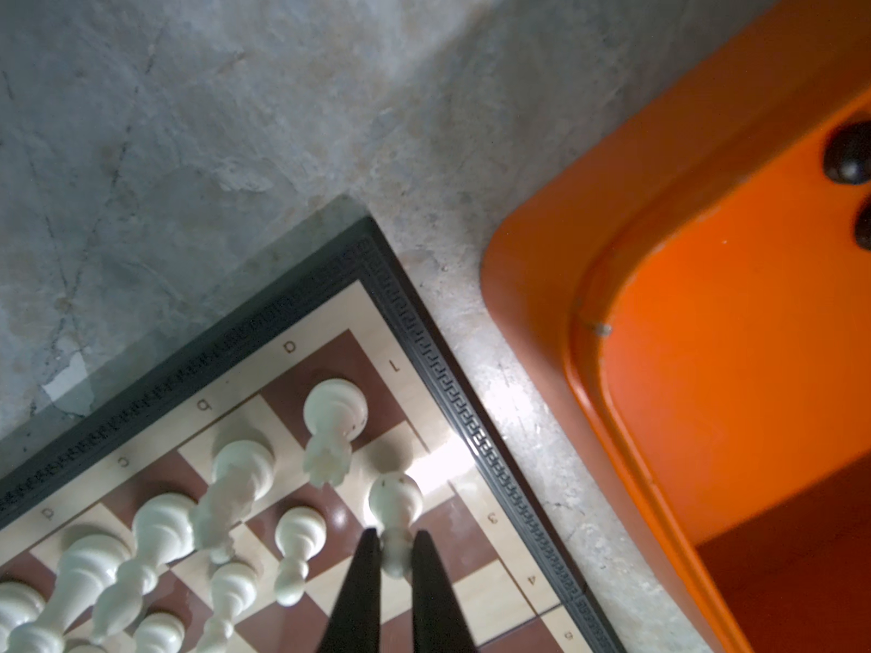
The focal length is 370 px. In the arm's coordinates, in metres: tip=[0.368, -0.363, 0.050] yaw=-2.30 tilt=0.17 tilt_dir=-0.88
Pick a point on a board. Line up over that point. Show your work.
Board: at (291, 343)
Where the gripper would land: (386, 484)
Error right in the picture ≈ -0.027 m
Error up in the picture ≈ 0.045 m
Picture right, in the arm's axes = (cos(yaw), sin(yaw)) = (cos(-2.30), sin(-2.30)) = (-0.666, -0.746)
Picture up, in the arm's axes = (-sin(yaw), cos(yaw)) = (0.746, -0.666)
Move = error right × picture right + error up × picture up = -0.027 × (-0.666, -0.746) + 0.045 × (0.746, -0.666) = (0.052, -0.010) m
Target = tip + move = (0.368, -0.363) + (0.052, -0.010) = (0.420, -0.373) m
Length of the move = √(0.052² + (-0.010)²) = 0.053 m
Lined up already (within 0.02 m)? 0.053 ≥ 0.02, so no
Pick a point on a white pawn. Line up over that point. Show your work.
White pawn: at (302, 524)
Where the gripper would land: (386, 484)
Error right in the picture ≈ -0.026 m
Error up in the picture ≈ -0.008 m
Picture right, in the arm's axes = (cos(yaw), sin(yaw)) = (cos(-2.30), sin(-2.30)) = (-0.666, -0.746)
Picture up, in the arm's axes = (-sin(yaw), cos(yaw)) = (0.746, -0.666)
Move = error right × picture right + error up × picture up = -0.026 × (-0.666, -0.746) + (-0.008) × (0.746, -0.666) = (0.011, 0.025) m
Target = tip + move = (0.368, -0.363) + (0.011, 0.025) = (0.379, -0.338) m
Length of the move = √(0.011² + 0.025²) = 0.027 m
Lined up already (within 0.02 m)? 0.027 ≥ 0.02, so no
